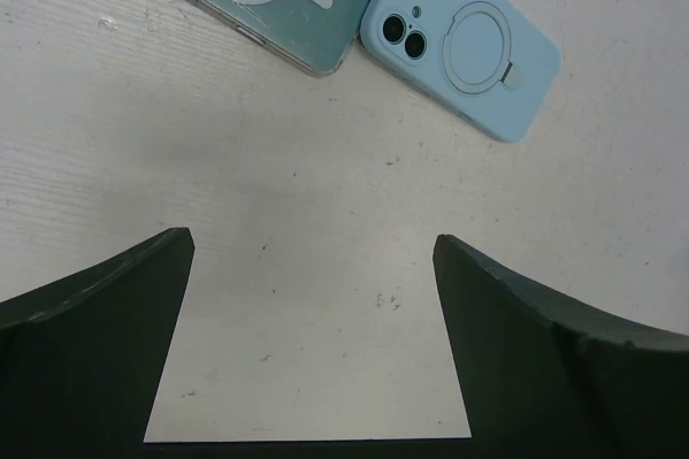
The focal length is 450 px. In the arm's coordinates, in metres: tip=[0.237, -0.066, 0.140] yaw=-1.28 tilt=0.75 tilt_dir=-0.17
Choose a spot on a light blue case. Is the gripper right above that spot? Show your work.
Light blue case: pixel (488, 64)
Spot straight below the gripper: (238, 171)
Error right in the picture ≈ 0.164 m
Error up in the picture ≈ 0.063 m
Picture right, in the arm's axes = (cos(yaw), sin(yaw)) = (cos(-1.28), sin(-1.28)) = (0.287, -0.958)
Picture up, in the arm's axes = (-sin(yaw), cos(yaw)) = (0.958, 0.287)
Move = error right × picture right + error up × picture up = 0.164 × (0.287, -0.958) + 0.063 × (0.958, 0.287) = (0.107, -0.139) m
Target = tip + move = (0.237, -0.066) + (0.107, -0.139) = (0.344, -0.205) m
Distance to move = √(0.107² + (-0.139)²) = 0.175 m
Lined up (within 0.02 m)? 0.175 ≥ 0.02, so no
